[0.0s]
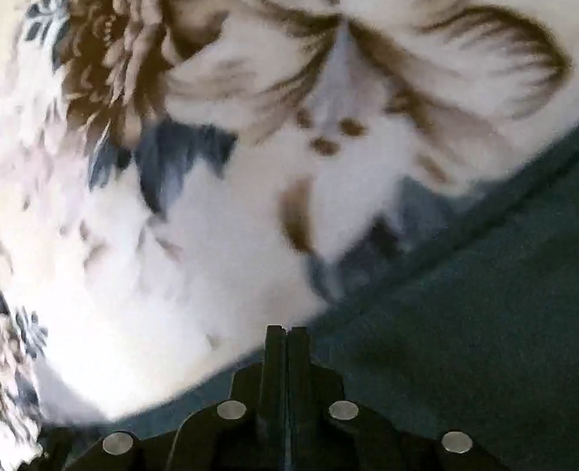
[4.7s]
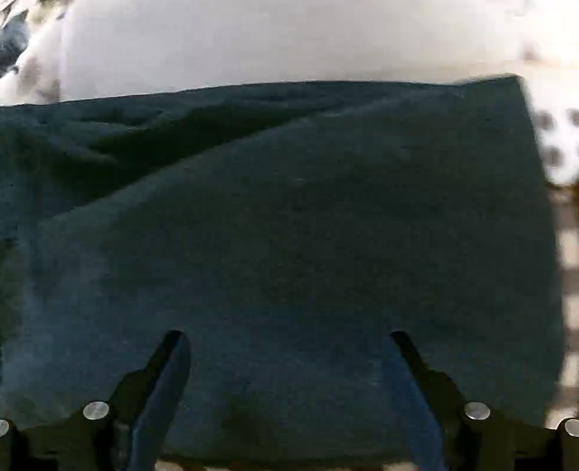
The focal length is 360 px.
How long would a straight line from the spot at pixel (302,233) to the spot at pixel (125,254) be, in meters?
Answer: 0.071
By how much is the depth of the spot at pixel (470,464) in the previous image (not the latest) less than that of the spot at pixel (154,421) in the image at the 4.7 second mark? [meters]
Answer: 0.021
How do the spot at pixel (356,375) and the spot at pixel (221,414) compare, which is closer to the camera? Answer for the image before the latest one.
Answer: spot at pixel (221,414)
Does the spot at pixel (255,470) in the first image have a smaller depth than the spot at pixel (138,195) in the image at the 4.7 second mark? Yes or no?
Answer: Yes.
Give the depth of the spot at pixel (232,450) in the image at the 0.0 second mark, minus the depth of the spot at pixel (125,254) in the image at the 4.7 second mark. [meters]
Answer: -0.066
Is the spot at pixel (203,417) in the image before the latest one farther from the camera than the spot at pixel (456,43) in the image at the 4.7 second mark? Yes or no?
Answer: No.
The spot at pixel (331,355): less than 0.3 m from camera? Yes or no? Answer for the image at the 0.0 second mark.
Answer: Yes.
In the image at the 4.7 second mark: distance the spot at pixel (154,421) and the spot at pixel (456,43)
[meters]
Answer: 0.171
